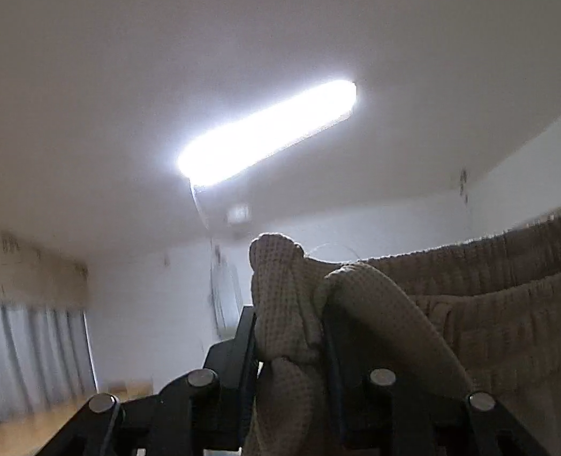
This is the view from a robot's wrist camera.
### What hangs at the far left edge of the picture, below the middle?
A grey curtain

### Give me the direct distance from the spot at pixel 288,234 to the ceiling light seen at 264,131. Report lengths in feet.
2.9 ft

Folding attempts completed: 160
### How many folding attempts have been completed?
A total of 160 folding attempts have been completed.

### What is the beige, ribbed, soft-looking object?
A piece of textured fabric

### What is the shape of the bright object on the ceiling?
Elongated with rounded ends

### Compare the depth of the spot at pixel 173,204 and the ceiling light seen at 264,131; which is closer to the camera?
the ceiling light seen at 264,131

